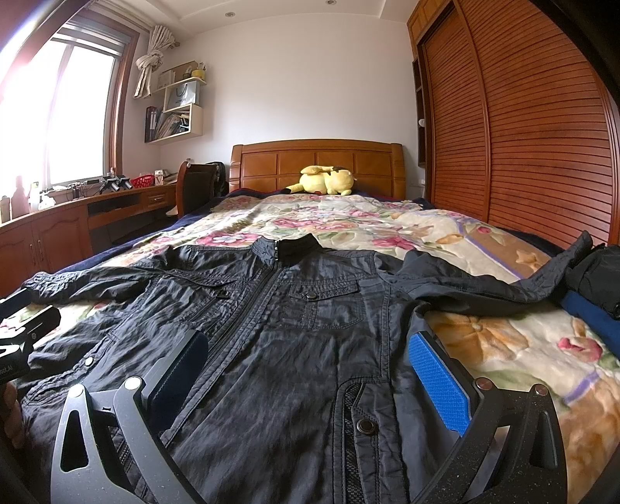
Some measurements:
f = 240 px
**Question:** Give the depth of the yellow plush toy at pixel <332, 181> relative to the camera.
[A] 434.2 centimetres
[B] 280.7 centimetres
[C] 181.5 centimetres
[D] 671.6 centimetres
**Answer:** [C] 181.5 centimetres

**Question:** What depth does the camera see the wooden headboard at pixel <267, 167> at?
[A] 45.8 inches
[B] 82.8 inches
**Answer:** [B] 82.8 inches

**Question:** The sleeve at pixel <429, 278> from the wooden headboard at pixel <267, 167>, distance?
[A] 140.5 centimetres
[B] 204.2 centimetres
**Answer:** [B] 204.2 centimetres

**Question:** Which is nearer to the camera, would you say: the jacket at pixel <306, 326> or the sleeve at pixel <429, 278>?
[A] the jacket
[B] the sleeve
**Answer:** [A] the jacket

